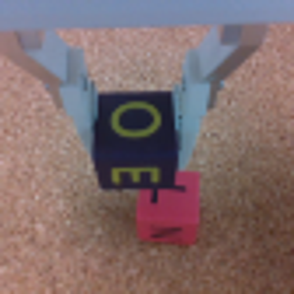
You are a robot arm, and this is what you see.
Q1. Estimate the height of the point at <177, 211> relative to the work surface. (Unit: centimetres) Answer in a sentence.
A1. Relative to the work surface, the height of the point at <177, 211> is 3.5 cm.

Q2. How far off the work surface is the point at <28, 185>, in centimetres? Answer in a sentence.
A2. Relative to the work surface, the height of the point at <28, 185> is 0.0 cm.

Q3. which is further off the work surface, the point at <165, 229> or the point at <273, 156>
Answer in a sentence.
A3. The one that's higher is the point at <165, 229>.

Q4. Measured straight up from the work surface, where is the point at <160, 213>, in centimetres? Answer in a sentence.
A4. Relative to the work surface, the height of the point at <160, 213> is 3.5 cm.

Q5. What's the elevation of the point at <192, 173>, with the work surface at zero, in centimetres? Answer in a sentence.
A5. Measured up from the work surface, the point at <192, 173> is at 3.7 cm.

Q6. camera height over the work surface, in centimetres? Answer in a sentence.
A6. The lens's height over the work surface is 22.3 cm.

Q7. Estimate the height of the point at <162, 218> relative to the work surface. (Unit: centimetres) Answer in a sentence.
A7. Measured up from the work surface, the point at <162, 218> is at 3.5 cm.

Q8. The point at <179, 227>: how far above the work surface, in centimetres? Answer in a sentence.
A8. Relative to the work surface, the height of the point at <179, 227> is 2.6 cm.

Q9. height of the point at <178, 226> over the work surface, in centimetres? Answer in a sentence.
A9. The point at <178, 226> is 2.7 cm above the work surface.

